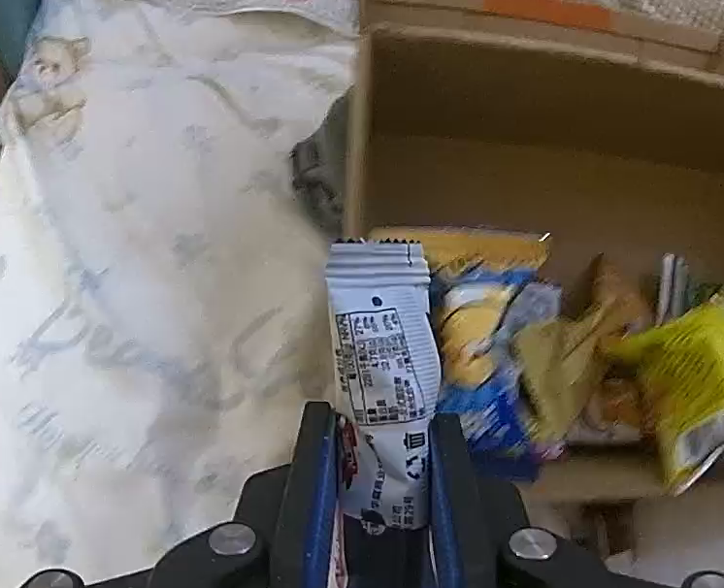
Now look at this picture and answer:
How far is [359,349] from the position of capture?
0.385 ft

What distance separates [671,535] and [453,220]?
20.9 cm

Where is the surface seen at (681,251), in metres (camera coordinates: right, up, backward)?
(0.188, 0.024, -0.317)

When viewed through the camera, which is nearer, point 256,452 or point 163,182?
point 256,452

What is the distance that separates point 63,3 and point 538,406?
527 millimetres

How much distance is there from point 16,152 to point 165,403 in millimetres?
239

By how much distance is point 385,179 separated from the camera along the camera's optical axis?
1.039 feet

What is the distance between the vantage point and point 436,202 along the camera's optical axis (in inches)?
12.44

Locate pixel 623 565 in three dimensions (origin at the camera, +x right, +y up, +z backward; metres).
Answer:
(0.127, -0.134, -0.251)

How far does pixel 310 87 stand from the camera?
0.43 m

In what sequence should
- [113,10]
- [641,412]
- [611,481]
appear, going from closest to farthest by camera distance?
[611,481] → [641,412] → [113,10]

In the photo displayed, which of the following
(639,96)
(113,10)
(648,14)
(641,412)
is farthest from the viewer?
(113,10)

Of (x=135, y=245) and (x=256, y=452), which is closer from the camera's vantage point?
(x=256, y=452)

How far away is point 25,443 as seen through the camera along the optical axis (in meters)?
0.28

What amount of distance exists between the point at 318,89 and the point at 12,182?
24.0 cm

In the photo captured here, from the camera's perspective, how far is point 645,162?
32.4 cm

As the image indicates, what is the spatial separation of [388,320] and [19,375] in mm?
276

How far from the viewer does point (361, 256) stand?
127mm

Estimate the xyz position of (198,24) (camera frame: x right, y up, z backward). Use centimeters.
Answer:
(-14.0, 22.7, -45.8)

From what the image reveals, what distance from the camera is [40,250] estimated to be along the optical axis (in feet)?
1.12

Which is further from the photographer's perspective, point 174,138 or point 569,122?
point 174,138

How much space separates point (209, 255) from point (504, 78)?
19.6cm

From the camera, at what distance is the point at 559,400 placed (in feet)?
0.87
